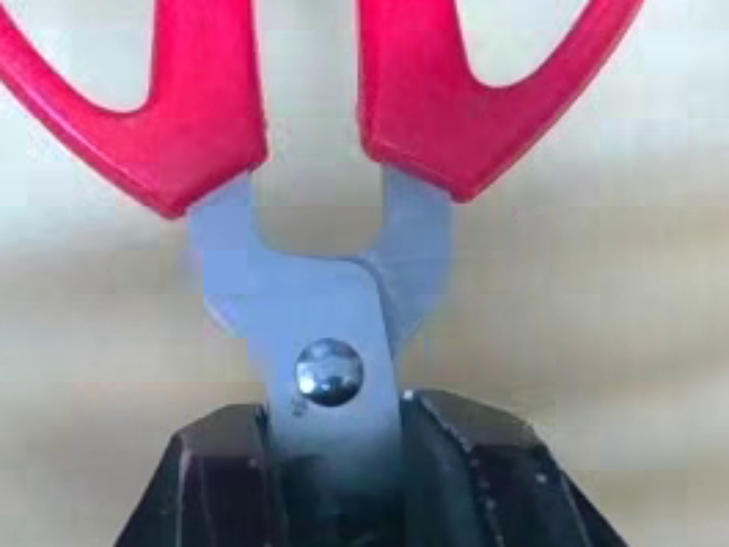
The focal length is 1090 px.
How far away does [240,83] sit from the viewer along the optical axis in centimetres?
10.0

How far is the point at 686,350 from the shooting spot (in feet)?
0.681

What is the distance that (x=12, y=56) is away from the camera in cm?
10.6

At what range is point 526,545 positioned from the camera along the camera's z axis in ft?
0.245

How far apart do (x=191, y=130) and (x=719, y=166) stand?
157 millimetres

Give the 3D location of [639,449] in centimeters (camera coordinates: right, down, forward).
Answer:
(4.8, 3.2, 19.7)

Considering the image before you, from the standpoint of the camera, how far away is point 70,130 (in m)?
0.102

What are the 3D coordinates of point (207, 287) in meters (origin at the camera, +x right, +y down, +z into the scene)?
(-0.015, 0.001, 0.100)

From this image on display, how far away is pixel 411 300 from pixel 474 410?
0.013 m

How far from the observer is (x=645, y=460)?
19.6 cm

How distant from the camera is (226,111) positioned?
0.328 feet

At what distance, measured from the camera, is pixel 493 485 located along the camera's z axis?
0.265 feet

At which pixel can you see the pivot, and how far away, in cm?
(331, 375), 9.9 cm
